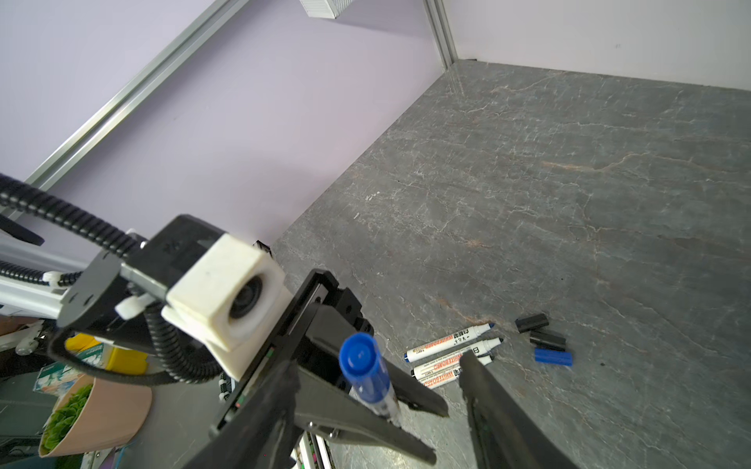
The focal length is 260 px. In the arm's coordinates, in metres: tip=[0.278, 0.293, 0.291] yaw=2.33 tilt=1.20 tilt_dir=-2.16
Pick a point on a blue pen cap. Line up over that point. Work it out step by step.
Blue pen cap: at (361, 362)
Where the gripper would land: (377, 375)
Gap right in the picture: about -0.005 m
Gap up in the picture: about 0.003 m
Picture right, in the arm's axes = (cos(yaw), sin(yaw)) = (cos(2.33), sin(2.33)) = (-0.688, 0.725)
Picture up, in the arm's axes = (-sin(yaw), cos(yaw)) = (-0.725, -0.688)
Move = gap right * picture right + gap up * picture up = -0.005 * (-0.688, 0.725) + 0.003 * (-0.725, -0.688) = (0.001, -0.006) m
Goal = tip + move = (0.278, 0.293) + (0.001, -0.006) = (0.279, 0.287) m
Distance to move = sqrt(0.001^2 + (-0.006)^2) = 0.006 m
Lined up to begin with (within 0.02 m)? 0.006 < 0.02, so yes
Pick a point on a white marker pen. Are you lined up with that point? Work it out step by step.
White marker pen: at (468, 334)
Where the gripper would land: (377, 375)
Gap right in the picture: about -0.014 m (as if seen from straight overhead; perspective puts the point's pixel right of the landing spot)
Gap up in the picture: about 0.088 m
Picture right, in the arm's axes = (cos(yaw), sin(yaw)) = (cos(2.33), sin(2.33)) = (-0.688, 0.725)
Picture up, in the arm's axes = (-sin(yaw), cos(yaw)) = (-0.725, -0.688)
Move = gap right * picture right + gap up * picture up = -0.014 * (-0.688, 0.725) + 0.088 * (-0.725, -0.688) = (-0.054, -0.071) m
Goal = tip + move = (0.278, 0.293) + (-0.054, -0.071) = (0.224, 0.222) m
Distance to move = sqrt((-0.054)^2 + (-0.071)^2) = 0.089 m
Lined up (within 0.02 m)? 0.089 >= 0.02, so no
